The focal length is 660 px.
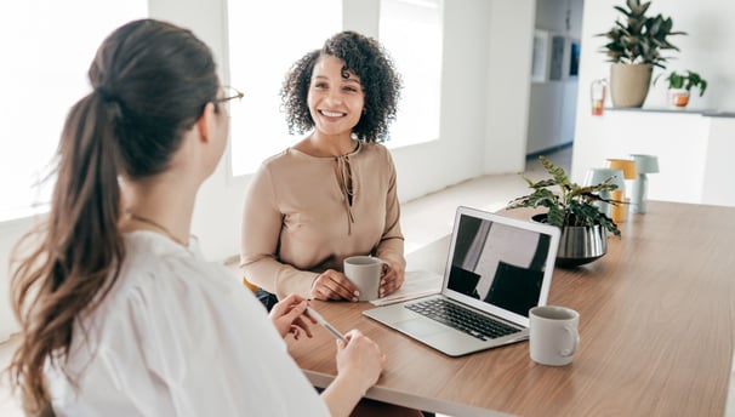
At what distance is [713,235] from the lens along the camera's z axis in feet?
7.14

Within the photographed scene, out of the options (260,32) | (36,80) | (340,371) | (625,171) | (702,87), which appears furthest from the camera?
(702,87)

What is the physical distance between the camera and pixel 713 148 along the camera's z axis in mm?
4828

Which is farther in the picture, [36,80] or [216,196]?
[216,196]

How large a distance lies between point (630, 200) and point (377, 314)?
1.44 m

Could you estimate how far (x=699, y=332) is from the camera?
4.45ft

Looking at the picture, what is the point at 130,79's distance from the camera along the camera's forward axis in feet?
2.62

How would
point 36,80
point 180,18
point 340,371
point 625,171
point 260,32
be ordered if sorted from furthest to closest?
point 260,32 > point 180,18 > point 36,80 > point 625,171 > point 340,371

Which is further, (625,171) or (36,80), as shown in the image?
(36,80)

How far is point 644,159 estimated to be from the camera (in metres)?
2.48

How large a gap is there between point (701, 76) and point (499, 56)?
3141mm

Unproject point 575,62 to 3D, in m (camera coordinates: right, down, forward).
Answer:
(3.49, -2.45, 11.01)

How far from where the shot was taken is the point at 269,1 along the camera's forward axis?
14.8 ft

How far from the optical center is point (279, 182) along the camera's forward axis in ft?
5.79

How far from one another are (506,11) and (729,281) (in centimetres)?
709

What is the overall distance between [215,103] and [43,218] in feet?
0.88

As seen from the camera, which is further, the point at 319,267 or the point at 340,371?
the point at 319,267

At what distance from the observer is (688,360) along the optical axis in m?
1.21

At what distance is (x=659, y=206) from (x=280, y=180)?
1658 mm

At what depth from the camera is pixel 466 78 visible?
774 cm

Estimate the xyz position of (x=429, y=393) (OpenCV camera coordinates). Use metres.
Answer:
(0.10, 0.30, 1.07)

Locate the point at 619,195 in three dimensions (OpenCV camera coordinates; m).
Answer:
(0.86, -0.04, 2.26)

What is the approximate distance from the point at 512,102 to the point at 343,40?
6.80m
